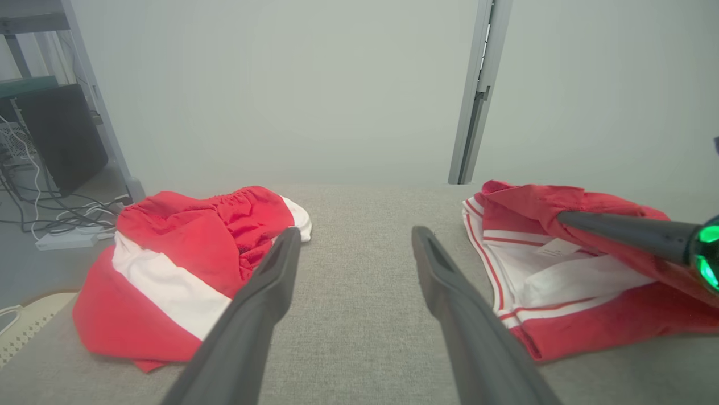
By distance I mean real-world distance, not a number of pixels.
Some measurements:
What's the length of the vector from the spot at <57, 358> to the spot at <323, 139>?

64.9 centimeters

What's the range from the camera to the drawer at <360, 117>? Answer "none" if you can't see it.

none

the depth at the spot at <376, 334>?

21.3 centimeters

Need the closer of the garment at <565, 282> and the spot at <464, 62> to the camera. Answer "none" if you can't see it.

the garment at <565, 282>

